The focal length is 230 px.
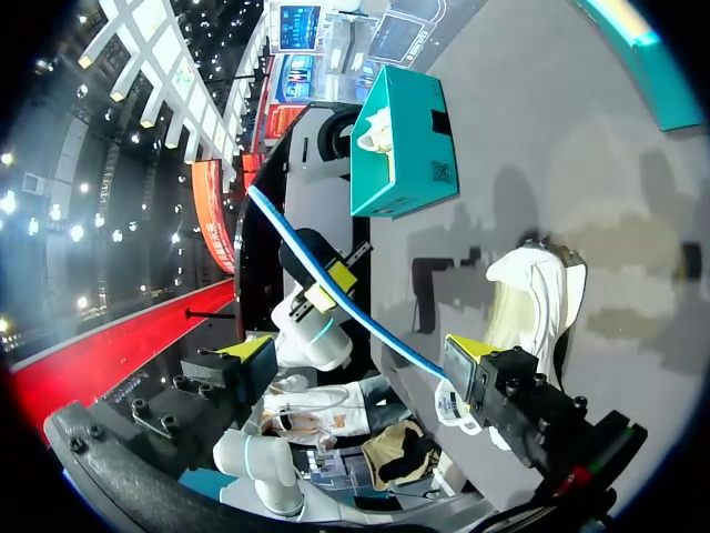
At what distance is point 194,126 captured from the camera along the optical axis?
4.399m

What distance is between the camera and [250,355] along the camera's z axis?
0.081 meters

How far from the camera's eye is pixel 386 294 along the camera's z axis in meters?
0.852

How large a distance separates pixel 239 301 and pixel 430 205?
8.394 feet

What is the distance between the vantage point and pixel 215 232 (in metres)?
5.289

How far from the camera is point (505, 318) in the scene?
0.255 metres

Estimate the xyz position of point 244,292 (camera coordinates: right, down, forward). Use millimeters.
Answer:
(-1340, 424, 2484)

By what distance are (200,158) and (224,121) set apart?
4.611 feet

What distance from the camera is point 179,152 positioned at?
13.873 feet

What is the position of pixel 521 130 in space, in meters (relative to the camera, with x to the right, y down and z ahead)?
(0.237, -0.184, 0.248)

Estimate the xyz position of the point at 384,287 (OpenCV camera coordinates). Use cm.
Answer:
(9.0, 11.5, 87.1)

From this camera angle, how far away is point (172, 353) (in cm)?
396.5

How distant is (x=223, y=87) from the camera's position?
4806 millimetres

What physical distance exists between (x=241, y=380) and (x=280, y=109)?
7.270 meters

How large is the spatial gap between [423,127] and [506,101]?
0.180m

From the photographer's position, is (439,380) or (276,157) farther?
(276,157)

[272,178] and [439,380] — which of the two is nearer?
[439,380]

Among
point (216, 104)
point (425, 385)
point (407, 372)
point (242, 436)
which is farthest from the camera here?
point (216, 104)

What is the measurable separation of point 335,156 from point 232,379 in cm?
282.2

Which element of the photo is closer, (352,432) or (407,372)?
(407,372)

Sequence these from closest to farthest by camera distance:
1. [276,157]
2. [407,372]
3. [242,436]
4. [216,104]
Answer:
[242,436], [407,372], [276,157], [216,104]

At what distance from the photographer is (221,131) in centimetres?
537.3

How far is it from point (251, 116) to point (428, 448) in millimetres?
8148
